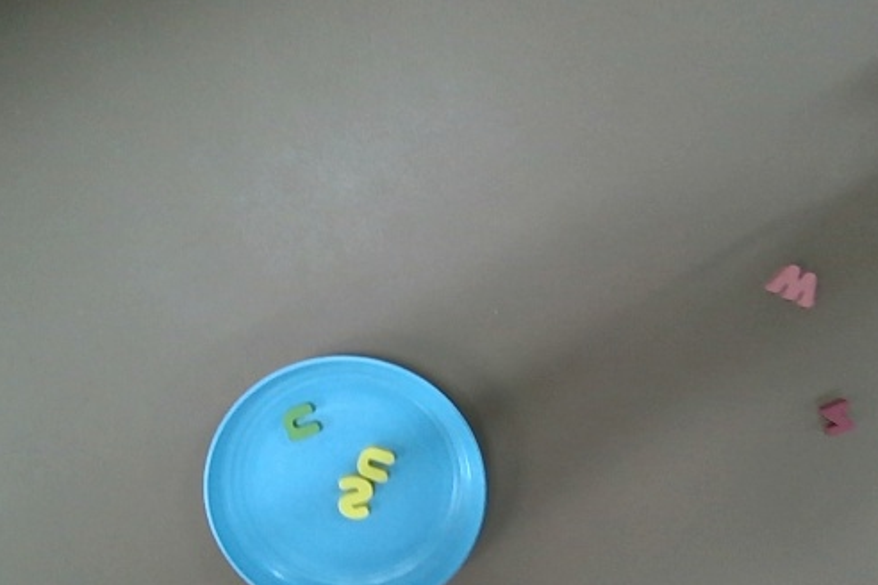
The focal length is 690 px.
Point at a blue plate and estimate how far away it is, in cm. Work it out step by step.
Location: (316, 562)
Opposite edges: (204, 488), (484, 488)
Span in the image = 484 - 204 = 280 px
True span: about 19.6 cm
Depth = focal length * true span / span in the image = 690 * 19.6 / 280 = 48.3 cm
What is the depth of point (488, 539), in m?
0.53
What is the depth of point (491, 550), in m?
0.53
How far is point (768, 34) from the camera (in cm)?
47.0
